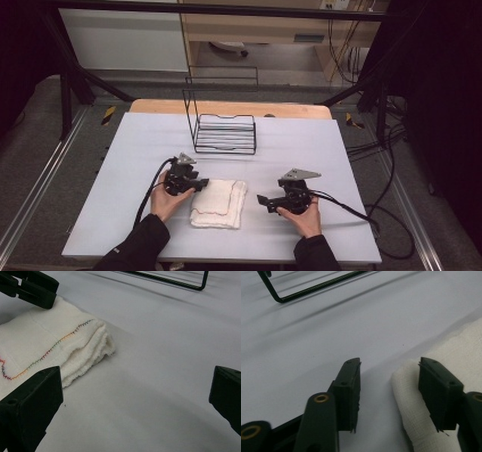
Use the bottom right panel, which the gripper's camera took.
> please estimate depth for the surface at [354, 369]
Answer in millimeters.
It's about 87 mm away.
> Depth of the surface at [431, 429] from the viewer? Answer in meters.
About 0.082 m from the camera.
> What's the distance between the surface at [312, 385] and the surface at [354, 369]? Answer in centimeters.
Close to 4.7 cm.
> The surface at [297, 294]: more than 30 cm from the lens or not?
Nope.
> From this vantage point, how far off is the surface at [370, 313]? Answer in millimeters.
Roughly 150 mm from the viewpoint.
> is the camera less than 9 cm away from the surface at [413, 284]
Nope.
